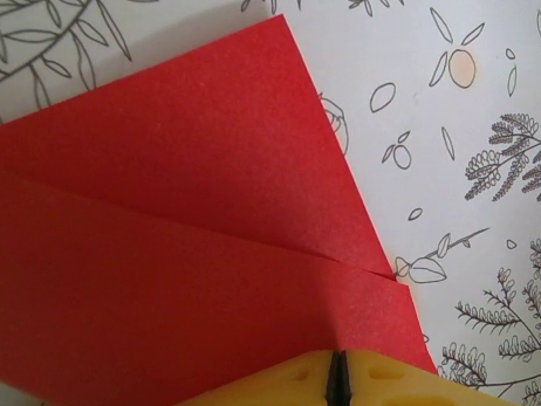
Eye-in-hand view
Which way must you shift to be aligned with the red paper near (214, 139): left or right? Left.
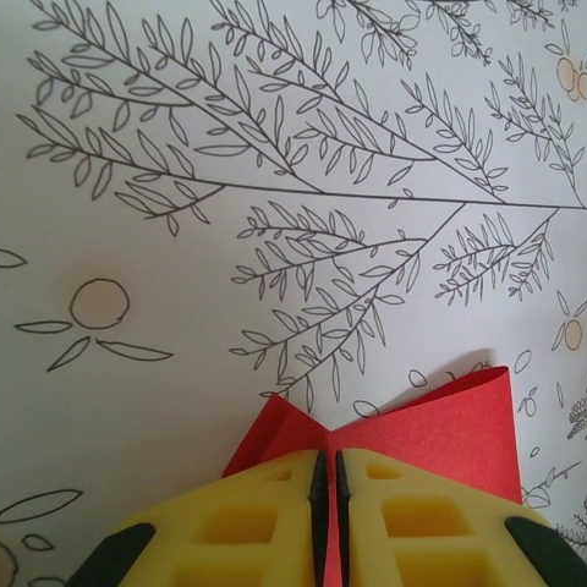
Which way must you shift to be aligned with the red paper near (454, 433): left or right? Right.
